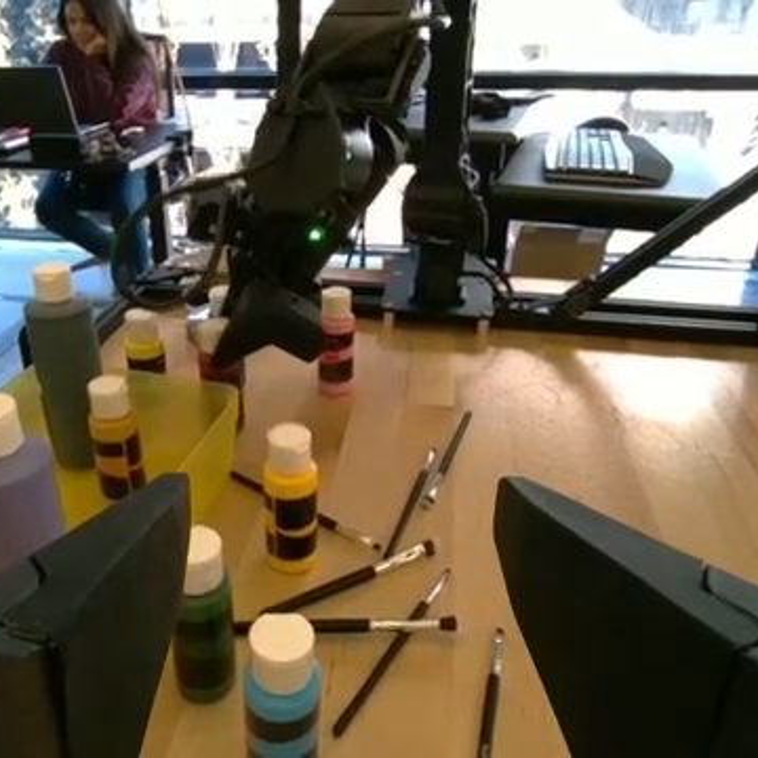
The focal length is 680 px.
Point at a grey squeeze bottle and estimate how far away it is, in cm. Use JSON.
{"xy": [57, 314], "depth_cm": 49.0}
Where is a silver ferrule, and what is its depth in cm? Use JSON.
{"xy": [413, 554], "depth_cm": 45.8}
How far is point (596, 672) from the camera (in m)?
0.078
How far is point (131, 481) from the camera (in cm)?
49.5
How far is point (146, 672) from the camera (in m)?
0.085
